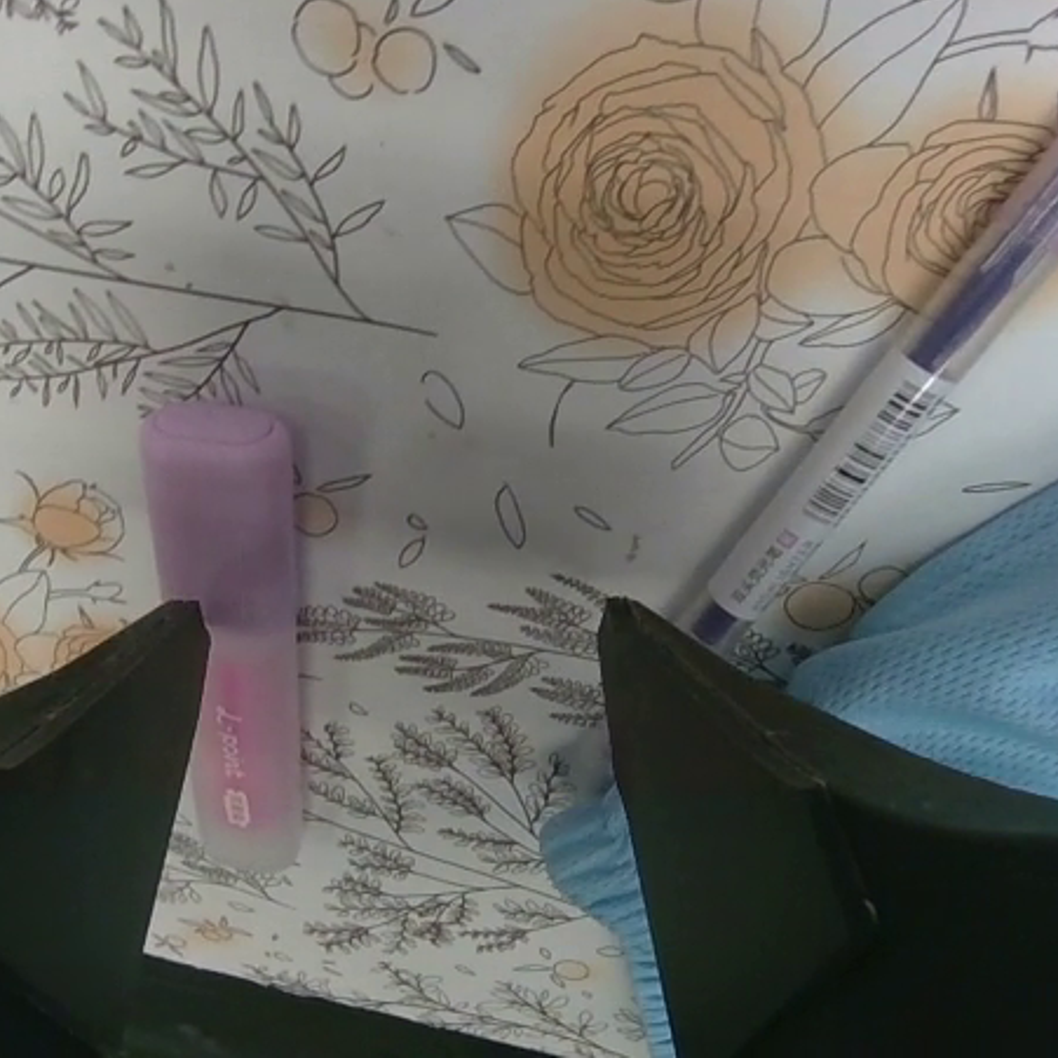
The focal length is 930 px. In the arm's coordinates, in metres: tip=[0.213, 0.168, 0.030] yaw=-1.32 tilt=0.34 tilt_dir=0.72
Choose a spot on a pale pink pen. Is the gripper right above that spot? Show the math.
Pale pink pen: at (216, 460)
Spot straight below the gripper: (418, 556)
Offset right in the image ≈ -0.028 m
Offset up in the image ≈ 0.027 m
Image right, in the arm's axes = (cos(yaw), sin(yaw)) = (cos(-1.32), sin(-1.32)) = (0.248, -0.969)
Image up, in the arm's axes = (-sin(yaw), cos(yaw)) = (0.969, 0.248)
Move = offset right × image right + offset up × image up = -0.028 × (0.248, -0.969) + 0.027 × (0.969, 0.248) = (0.019, 0.034) m
New position = tip + move = (0.213, 0.168) + (0.019, 0.034) = (0.232, 0.202) m
Length of the move = √(0.019² + 0.034²) = 0.039 m
Lined up (within 0.02 m)? 0.039 ≥ 0.02, so no
